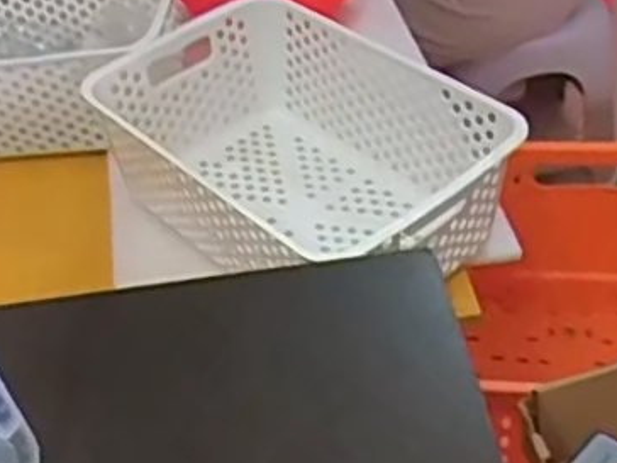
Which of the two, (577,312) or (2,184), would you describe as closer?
(2,184)

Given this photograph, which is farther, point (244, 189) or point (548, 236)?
point (548, 236)

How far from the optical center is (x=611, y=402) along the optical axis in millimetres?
776

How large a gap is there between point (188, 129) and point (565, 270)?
2.263 ft

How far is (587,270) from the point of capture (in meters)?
1.358

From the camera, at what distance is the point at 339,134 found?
86.6 cm

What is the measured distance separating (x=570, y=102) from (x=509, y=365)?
0.562m

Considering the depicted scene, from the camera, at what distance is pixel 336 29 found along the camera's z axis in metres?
0.816

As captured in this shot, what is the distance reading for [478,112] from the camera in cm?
72.7

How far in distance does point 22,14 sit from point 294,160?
340 mm

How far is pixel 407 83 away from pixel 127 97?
0.233 metres

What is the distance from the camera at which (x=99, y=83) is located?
0.780 m

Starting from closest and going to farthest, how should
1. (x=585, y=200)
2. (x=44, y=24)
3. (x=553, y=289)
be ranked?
(x=44, y=24), (x=585, y=200), (x=553, y=289)

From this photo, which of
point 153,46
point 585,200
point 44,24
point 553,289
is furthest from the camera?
point 553,289

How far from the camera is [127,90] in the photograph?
0.810 meters

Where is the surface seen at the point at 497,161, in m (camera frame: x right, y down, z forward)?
(0.132, -0.048, 0.687)

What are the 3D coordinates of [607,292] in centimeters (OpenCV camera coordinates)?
(41.7, 8.5, 137.9)

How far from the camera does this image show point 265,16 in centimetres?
85.9

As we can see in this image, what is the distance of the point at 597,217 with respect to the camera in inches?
50.61

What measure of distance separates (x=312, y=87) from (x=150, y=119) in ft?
0.482

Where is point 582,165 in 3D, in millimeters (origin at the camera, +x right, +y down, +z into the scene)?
(340, -82, 1231)

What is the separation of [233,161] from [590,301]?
717 mm

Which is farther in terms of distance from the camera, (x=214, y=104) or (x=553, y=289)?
(x=553, y=289)
